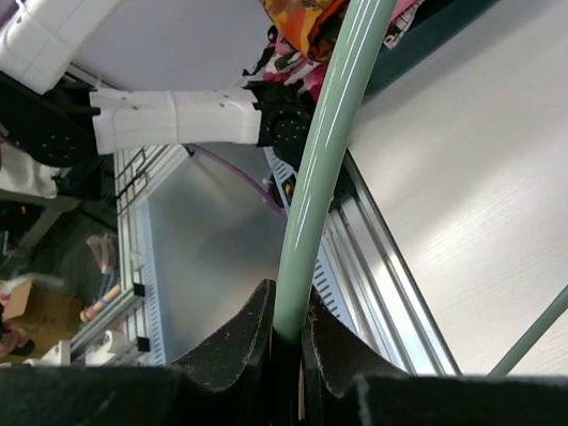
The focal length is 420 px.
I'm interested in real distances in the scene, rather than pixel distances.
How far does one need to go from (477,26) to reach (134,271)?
78.1cm

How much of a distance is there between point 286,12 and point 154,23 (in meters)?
0.30

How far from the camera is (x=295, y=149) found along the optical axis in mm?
573

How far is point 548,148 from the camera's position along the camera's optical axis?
433 mm

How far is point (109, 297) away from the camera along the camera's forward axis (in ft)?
3.04

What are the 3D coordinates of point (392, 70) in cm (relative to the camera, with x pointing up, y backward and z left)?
(19.6, -57.8, -14.9)

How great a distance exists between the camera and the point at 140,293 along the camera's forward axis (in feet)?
2.79

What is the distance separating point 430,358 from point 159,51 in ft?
2.24

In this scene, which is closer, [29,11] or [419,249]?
[29,11]

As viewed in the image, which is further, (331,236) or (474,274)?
(331,236)

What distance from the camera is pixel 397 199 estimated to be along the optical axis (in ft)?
1.77

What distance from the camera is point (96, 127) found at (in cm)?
45.0

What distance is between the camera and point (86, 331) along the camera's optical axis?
93.4 cm

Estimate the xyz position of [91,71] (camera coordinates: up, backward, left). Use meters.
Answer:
(0.256, -0.773, 0.348)

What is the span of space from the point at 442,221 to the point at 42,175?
4.849 feet

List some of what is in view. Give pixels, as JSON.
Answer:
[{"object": "hanger", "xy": [329, 151]}]

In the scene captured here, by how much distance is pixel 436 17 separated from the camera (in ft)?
1.71

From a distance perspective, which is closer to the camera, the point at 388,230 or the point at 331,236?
the point at 388,230
